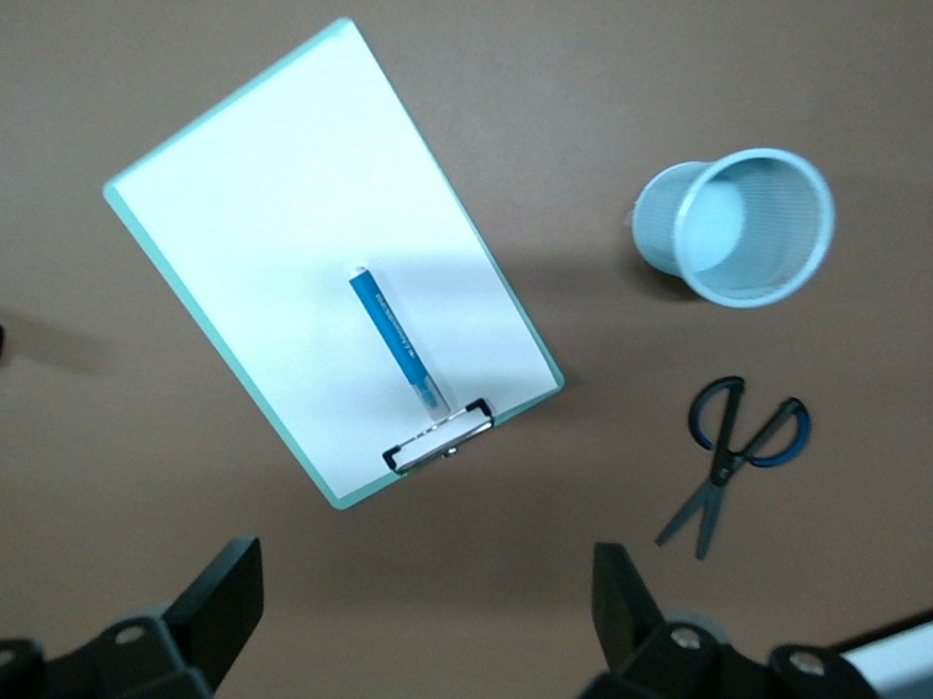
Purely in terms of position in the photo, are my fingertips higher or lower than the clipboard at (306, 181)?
lower
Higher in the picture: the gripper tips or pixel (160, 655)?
the gripper tips
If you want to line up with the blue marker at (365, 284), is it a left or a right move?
left
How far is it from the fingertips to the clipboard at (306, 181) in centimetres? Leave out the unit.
32.5
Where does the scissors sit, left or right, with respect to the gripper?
right
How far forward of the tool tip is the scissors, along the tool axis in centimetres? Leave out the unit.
28.7
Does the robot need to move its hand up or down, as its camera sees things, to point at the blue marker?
up
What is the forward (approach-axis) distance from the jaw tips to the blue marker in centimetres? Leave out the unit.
26.2
